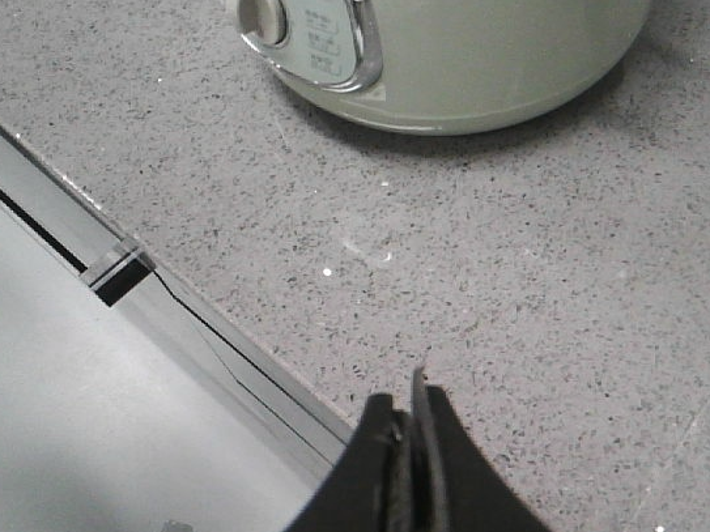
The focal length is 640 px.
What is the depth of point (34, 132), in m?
0.389
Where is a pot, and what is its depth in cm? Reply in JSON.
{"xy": [480, 46], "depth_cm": 29.5}
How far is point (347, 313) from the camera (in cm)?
31.6
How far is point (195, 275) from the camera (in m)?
0.332
